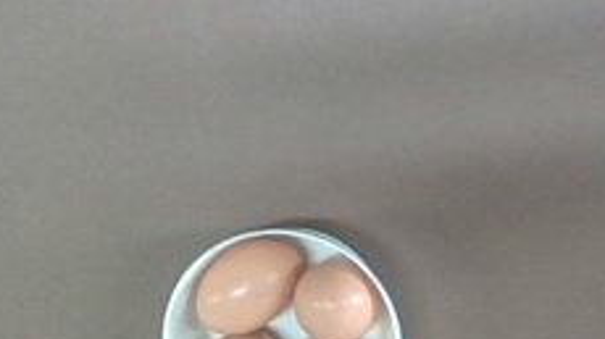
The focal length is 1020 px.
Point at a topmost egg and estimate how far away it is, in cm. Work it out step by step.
Location: (245, 287)
Edge pixels: (224, 331), (271, 237)
Size in the image = sqrt((271 - 224)^2 + (331 - 237)^2) = 105 px
Real size: about 5.2 cm
Distance from the camera = focal length * real size / size in the image = 1020 * 5.2 / 105 = 50.5 cm
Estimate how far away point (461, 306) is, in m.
0.539
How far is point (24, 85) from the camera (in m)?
0.547
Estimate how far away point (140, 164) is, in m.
0.546
